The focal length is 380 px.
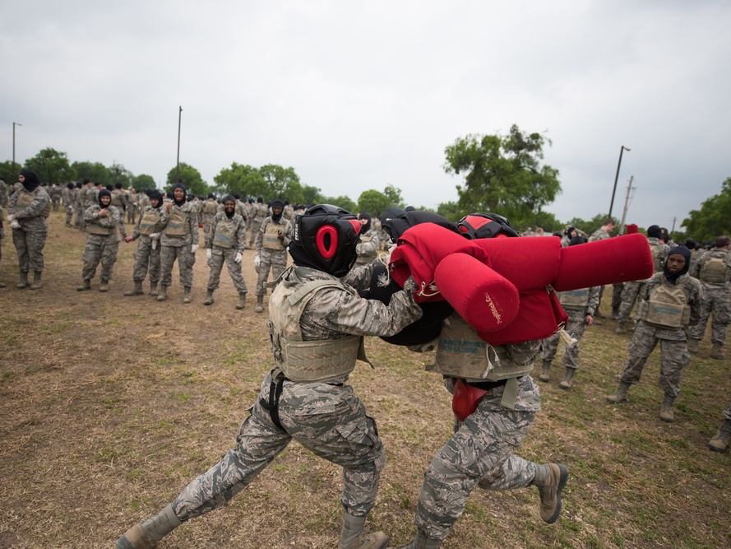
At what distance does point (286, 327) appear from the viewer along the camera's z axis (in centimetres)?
234

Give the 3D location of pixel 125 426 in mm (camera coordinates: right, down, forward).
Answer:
(-2577, 1632, 4058)

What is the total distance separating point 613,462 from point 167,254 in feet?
29.3

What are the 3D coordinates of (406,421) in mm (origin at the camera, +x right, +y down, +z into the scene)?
(499, 1800, 4694)

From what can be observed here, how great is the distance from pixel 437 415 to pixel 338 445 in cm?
285

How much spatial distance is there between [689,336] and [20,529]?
12.2m

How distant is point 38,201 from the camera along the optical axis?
814 centimetres

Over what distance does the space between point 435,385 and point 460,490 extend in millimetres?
3452

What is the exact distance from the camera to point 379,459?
2635mm

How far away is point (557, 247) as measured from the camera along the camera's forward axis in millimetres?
2141

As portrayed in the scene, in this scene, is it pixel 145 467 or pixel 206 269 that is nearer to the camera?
pixel 145 467

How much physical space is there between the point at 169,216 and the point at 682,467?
9.75m

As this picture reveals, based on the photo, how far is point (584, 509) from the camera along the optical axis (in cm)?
352

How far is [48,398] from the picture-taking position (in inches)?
174

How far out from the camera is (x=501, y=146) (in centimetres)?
3441

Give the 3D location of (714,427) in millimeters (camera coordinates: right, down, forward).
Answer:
(4789, 2104, 5366)

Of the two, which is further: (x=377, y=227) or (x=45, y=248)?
(x=377, y=227)

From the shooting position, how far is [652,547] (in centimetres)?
317

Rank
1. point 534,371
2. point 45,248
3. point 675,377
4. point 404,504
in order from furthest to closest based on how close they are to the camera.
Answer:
point 45,248 → point 534,371 → point 675,377 → point 404,504

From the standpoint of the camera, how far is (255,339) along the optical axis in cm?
710

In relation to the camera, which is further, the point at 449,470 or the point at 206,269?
the point at 206,269

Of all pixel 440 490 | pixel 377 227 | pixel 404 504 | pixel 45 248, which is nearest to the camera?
pixel 440 490

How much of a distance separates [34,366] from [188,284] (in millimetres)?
4092
